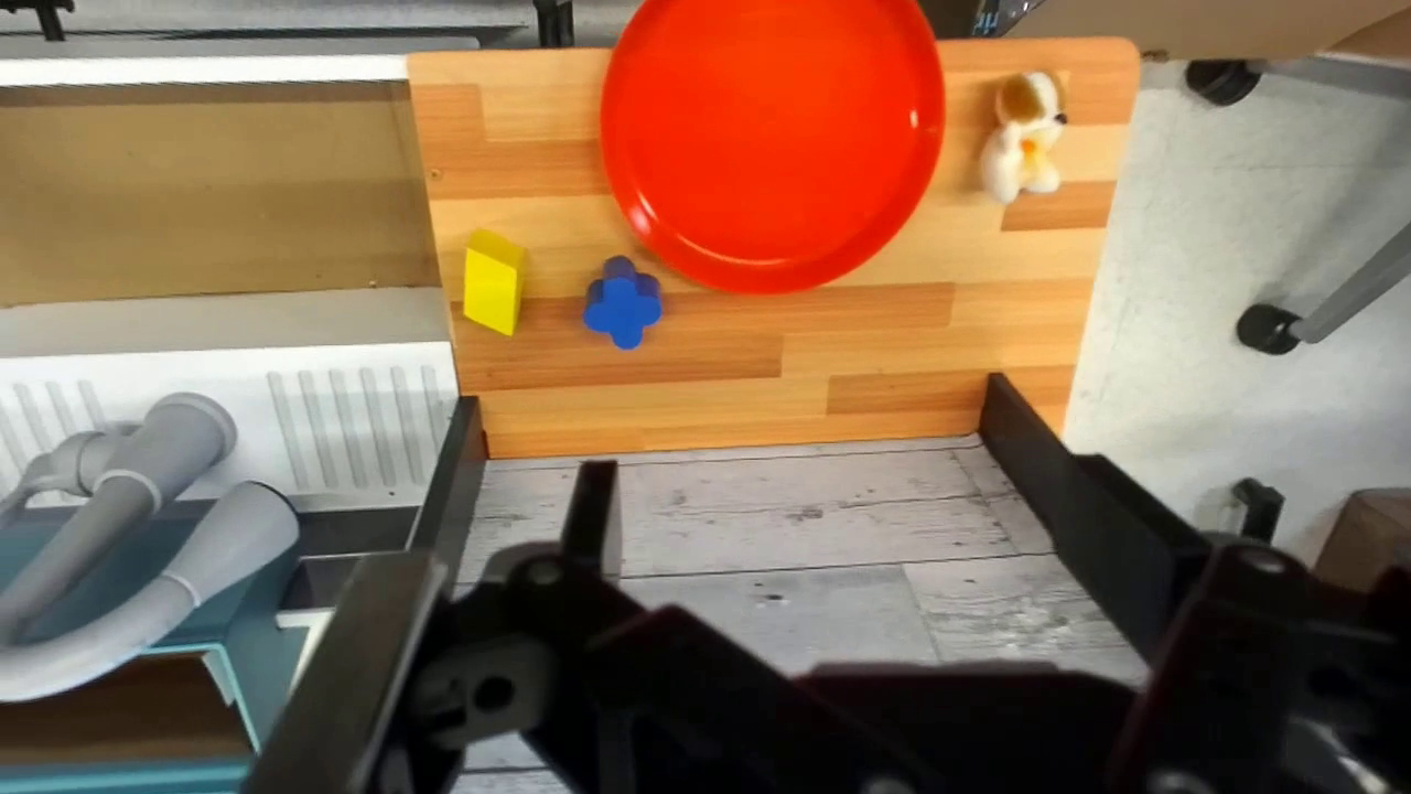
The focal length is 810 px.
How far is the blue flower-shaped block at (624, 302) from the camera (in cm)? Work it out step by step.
Physical span ≈ 4.0 cm
Edges: (603, 334), (643, 274)
Apparent span = sqrt((643 - 603)^2 + (334 - 274)^2) = 72 px
Distance = focal length * physical span / apparent span = 810 * 4.0 / 72 = 45.0 cm
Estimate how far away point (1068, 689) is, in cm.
9.6
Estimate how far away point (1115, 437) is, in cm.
120.8
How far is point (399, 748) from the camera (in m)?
0.084
